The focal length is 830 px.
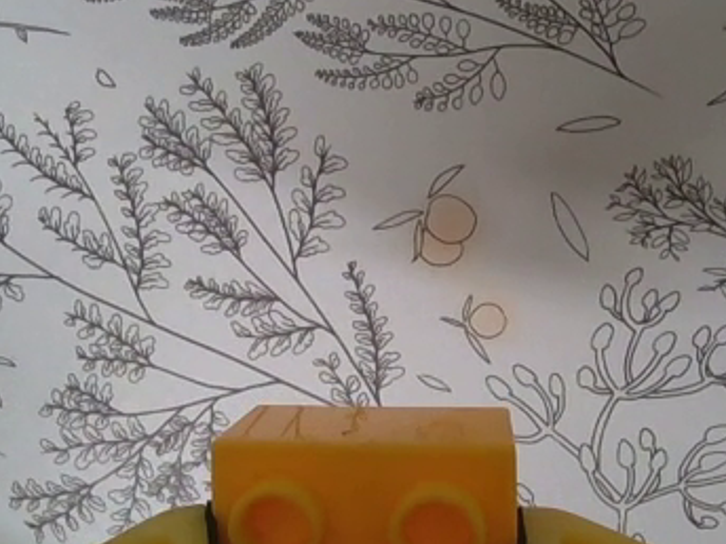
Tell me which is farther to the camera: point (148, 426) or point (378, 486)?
point (148, 426)

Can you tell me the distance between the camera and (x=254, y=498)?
8.4 centimetres

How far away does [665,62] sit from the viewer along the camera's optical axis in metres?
0.14

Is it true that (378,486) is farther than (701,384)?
No

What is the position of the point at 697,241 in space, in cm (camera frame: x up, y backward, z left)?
(0.6, -15.0, -6.1)

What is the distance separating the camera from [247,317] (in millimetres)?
159

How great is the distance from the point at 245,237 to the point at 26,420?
60 millimetres

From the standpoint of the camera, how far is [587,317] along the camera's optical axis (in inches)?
6.07

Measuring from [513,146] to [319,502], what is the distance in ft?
0.28

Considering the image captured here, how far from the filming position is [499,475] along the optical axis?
0.08 metres

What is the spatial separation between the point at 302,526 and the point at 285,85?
88 millimetres

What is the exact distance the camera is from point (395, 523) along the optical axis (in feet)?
0.27

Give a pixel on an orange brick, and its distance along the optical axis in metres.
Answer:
(364, 526), 0.084 metres

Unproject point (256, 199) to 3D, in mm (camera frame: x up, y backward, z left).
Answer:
(14, -154, 20)

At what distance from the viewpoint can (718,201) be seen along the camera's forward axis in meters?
0.15

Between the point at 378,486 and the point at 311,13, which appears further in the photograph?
the point at 311,13

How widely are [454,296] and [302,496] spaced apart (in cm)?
7.7

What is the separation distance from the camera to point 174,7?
0.15 meters
